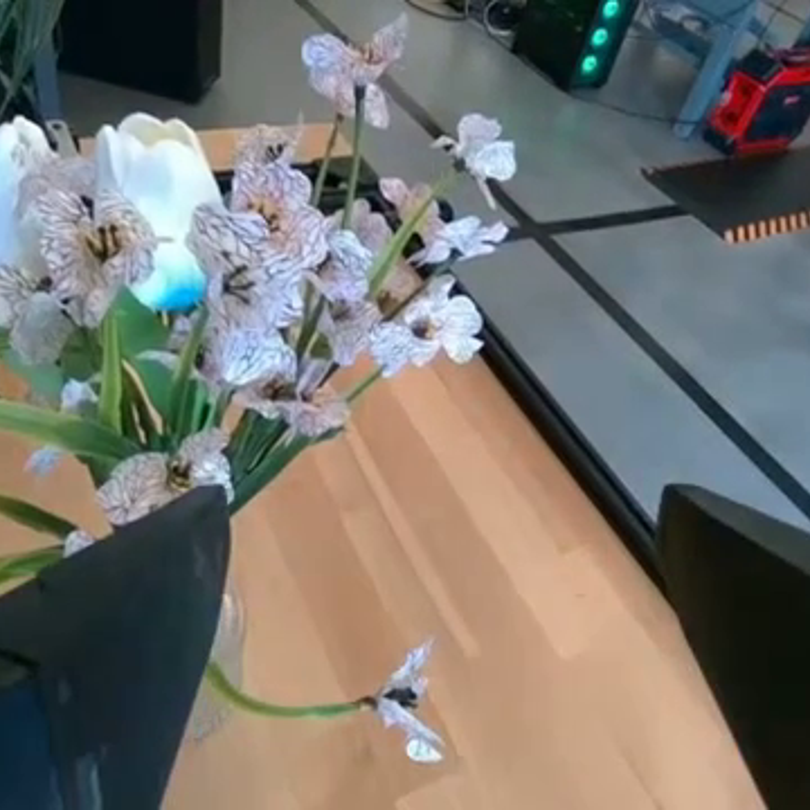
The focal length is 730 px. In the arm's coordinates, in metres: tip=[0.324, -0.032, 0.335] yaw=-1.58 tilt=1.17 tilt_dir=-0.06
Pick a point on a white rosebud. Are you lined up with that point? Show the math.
White rosebud: at (154, 190)
Where the gripper would land if lowered vertically: (379, 708)
Gap right in the image ≈ -0.063 m
Gap up in the image ≈ 0.094 m
Image right, in the arm's axes = (cos(yaw), sin(yaw)) = (cos(-1.58), sin(-1.58)) = (-0.009, -1.000)
Image up, in the arm's axes = (-sin(yaw), cos(yaw)) = (1.000, -0.009)
Move = gap right × image right + gap up × image up = -0.063 × (-0.009, -1.000) + 0.094 × (1.000, -0.009) = (0.095, 0.062) m
New position = tip + move = (0.324, -0.032) + (0.095, 0.062) = (0.419, 0.030) m
Distance to move = √(0.095² + 0.062²) = 0.113 m
Lined up (within 0.02 m)? 0.113 ≥ 0.02, so no
